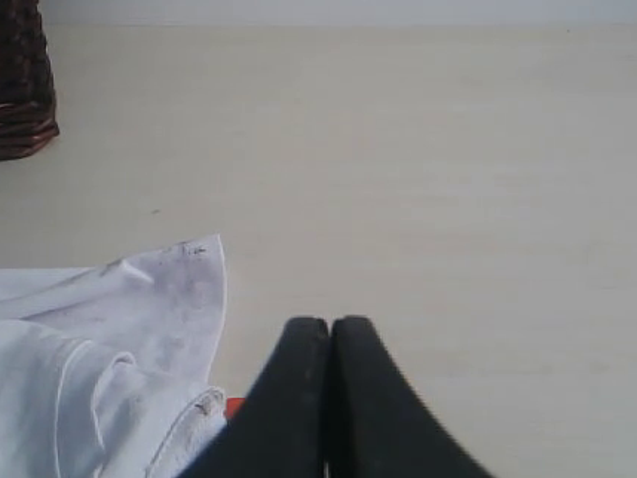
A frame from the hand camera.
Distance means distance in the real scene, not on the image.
Give an estimate of the distance between pixel 161,318 and pixel 144,82. About 30.0 cm.
Does the camera see pixel 195,279 at a greater distance than pixel 144,82? Write 1 for yes and 0 for no. 0
Is pixel 609,394 nearer to the point the photo was taken from than pixel 214,60? Write 1 for yes and 0 for no. 1
Checking: how far is pixel 513,190 from my camera right now? About 50.5 cm.
Please verify whether the lens is less than 20 cm from pixel 161,318. Write 1 for yes and 0 for no. 0
